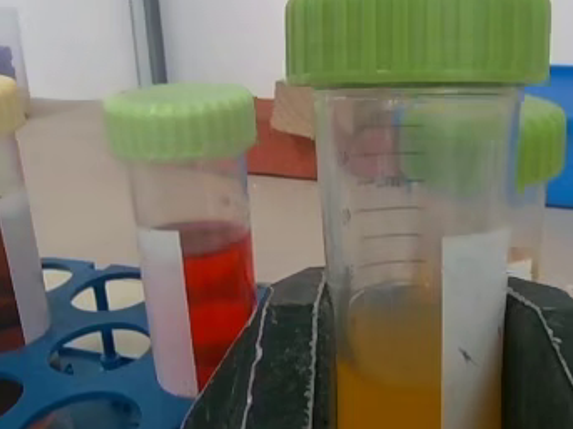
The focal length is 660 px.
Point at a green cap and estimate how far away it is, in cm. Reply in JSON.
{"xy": [400, 27], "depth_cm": 7.0}
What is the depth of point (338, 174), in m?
0.080
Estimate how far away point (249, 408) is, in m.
0.062
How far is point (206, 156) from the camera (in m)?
0.142
